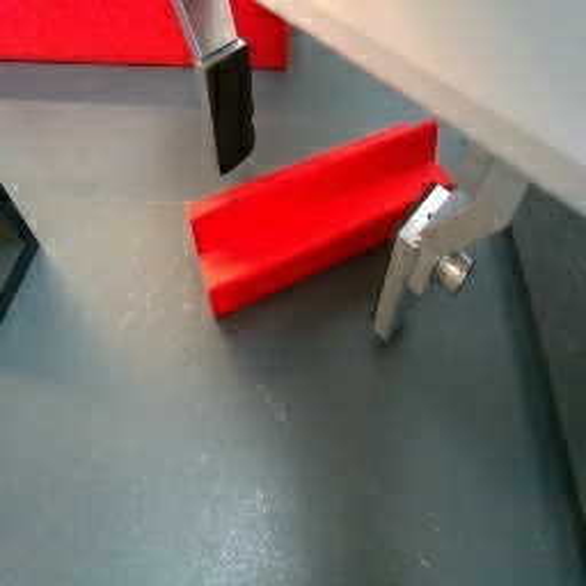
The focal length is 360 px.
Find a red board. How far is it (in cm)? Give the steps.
Position in the image: (257, 239)
Edge pixels: (201, 261), (441, 170)
Span in pixels = √((441 − 201)² + (261 − 170)²) = 257 px
Real span ≈ 9.9 cm
Distance from the camera = focal length × real span ÷ span in pixels = 360 × 9.9 ÷ 257 = 13.9 cm
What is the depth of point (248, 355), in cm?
13.4
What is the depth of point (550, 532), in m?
0.105
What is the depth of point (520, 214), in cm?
14.8
